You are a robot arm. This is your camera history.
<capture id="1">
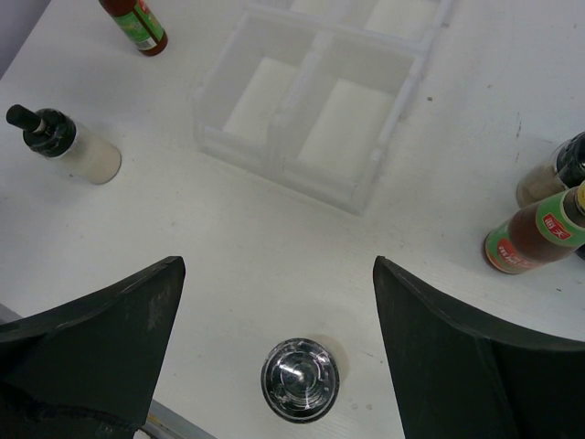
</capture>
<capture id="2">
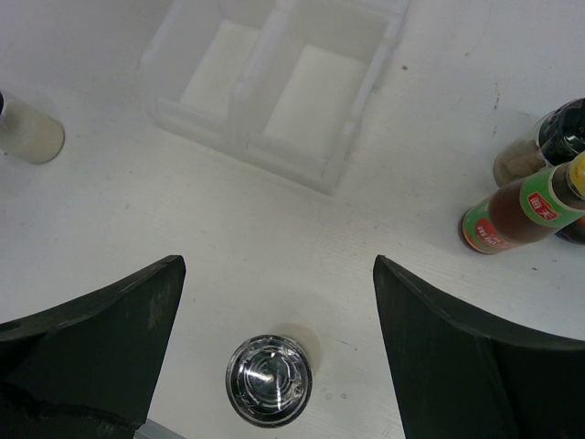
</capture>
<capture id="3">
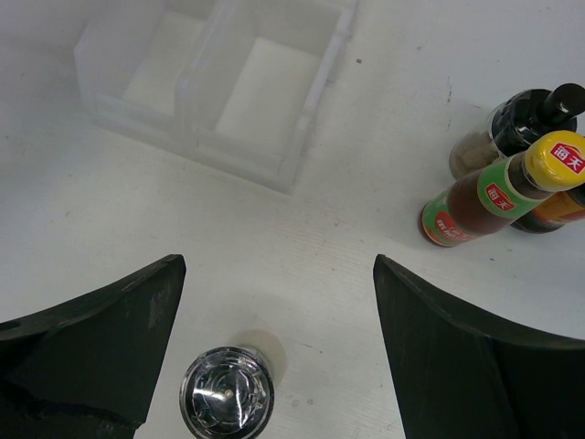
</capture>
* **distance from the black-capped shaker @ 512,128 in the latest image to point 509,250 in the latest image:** 145 millimetres
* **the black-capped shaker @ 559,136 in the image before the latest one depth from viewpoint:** 284 millimetres
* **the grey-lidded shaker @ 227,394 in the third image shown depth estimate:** 228 millimetres
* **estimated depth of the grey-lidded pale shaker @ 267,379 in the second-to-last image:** 248 millimetres
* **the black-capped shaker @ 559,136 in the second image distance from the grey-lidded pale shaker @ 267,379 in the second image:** 294 millimetres
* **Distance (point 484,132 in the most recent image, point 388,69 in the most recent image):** 151 millimetres
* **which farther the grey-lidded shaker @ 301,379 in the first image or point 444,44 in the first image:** point 444,44 in the first image
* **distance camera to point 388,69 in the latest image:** 417 millimetres
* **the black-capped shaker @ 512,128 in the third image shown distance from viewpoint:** 285 millimetres
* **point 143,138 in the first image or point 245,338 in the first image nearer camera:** point 245,338 in the first image
